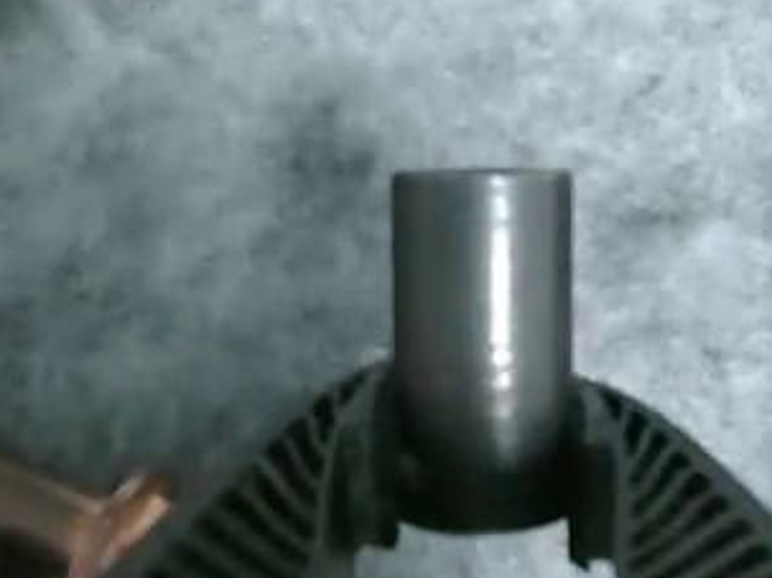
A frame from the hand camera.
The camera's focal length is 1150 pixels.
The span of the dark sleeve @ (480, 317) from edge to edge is 1.9 cm.
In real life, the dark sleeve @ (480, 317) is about 3.7 cm long.
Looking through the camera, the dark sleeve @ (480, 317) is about 11.6 cm away.
